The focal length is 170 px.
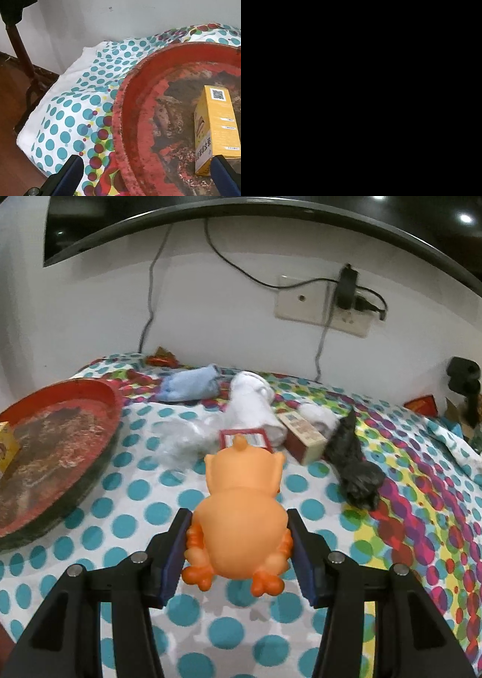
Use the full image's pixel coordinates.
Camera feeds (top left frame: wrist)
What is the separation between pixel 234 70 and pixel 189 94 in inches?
4.83

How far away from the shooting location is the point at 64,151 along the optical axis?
0.325 meters

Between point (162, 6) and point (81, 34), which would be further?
point (81, 34)

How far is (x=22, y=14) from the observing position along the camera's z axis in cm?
91.0

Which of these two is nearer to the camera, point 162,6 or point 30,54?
point 162,6

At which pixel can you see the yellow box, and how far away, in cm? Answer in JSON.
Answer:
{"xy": [218, 129], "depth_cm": 12.7}

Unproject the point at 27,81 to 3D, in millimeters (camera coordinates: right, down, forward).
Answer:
(-840, -158, 1325)

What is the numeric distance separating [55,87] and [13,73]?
1349 mm

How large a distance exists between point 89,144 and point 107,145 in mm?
37

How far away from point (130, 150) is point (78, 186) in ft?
0.619

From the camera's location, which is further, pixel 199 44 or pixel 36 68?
pixel 36 68

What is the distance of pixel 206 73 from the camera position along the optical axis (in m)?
0.257

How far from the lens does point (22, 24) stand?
39.24 inches

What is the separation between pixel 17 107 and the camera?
114.0 centimetres

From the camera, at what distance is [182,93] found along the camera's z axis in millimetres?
230

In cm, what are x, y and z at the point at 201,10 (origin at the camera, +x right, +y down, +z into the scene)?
(21.7, -25.6, 38.7)

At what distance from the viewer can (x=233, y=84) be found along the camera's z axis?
235mm

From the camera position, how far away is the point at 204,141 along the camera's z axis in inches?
5.55
